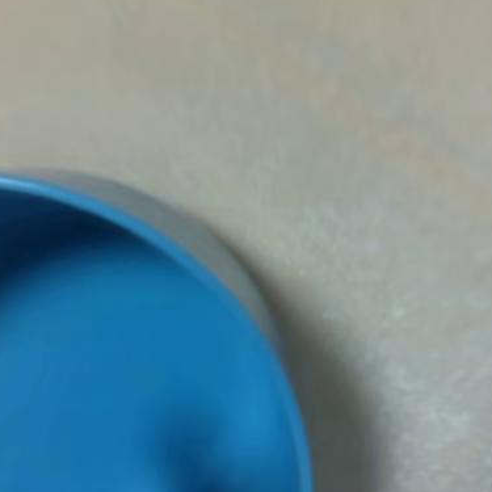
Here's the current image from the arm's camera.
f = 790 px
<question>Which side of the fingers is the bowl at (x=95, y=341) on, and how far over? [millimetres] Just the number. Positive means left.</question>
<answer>+38</answer>
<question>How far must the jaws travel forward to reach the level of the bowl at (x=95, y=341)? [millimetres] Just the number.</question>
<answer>71</answer>
